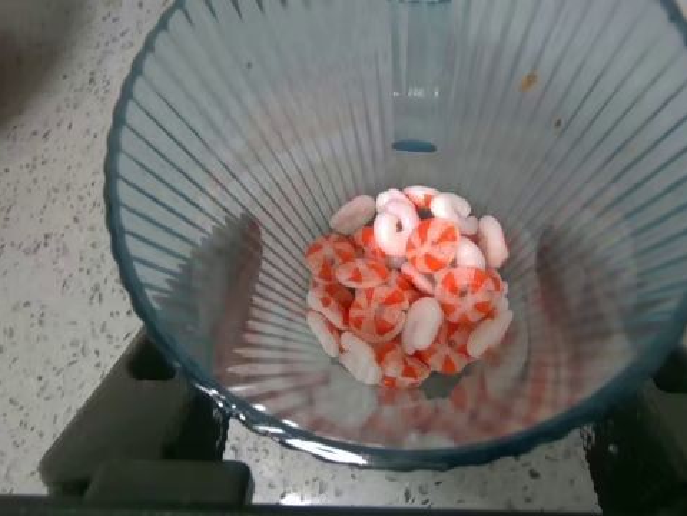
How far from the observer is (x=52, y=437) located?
0.171 m

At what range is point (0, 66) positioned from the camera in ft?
0.739

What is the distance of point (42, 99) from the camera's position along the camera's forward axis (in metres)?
0.216

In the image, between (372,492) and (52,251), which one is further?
(52,251)

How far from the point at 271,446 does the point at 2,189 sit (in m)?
0.162

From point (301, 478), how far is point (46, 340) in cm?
11.3

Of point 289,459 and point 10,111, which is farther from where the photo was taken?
point 10,111

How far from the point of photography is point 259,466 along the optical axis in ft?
0.514

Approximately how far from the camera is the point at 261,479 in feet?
0.509

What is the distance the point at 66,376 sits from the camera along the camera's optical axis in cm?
17.7

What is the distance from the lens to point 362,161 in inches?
5.83

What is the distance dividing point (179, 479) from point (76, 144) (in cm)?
18.8

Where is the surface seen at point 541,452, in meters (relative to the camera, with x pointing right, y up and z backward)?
(0.063, -0.062, -0.145)

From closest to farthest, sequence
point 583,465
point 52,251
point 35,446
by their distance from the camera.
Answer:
1. point 583,465
2. point 35,446
3. point 52,251

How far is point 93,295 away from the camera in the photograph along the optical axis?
0.605ft

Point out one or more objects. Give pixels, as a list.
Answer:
- solid (410, 287)

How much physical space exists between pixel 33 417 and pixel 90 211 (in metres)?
0.082

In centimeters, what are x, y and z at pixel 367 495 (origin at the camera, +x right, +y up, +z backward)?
(0.8, -7.7, -14.9)
